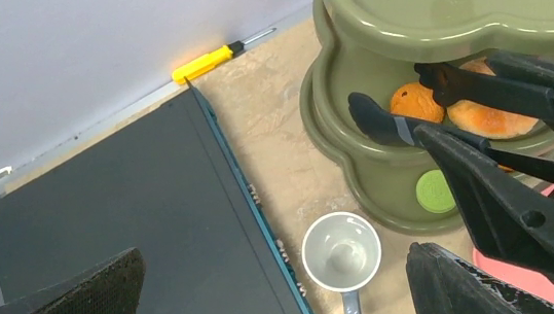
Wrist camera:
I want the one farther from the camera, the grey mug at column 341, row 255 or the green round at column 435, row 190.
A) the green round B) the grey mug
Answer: A)
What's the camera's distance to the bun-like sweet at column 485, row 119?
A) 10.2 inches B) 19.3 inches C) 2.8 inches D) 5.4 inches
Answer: A)
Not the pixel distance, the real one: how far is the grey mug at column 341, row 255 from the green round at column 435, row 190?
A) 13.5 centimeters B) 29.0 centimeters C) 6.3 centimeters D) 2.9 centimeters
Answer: A)
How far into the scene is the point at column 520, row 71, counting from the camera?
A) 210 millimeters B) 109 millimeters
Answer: A)
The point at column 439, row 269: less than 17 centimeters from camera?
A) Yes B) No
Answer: A)
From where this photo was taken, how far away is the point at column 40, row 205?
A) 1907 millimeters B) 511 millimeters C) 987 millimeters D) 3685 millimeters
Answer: B)
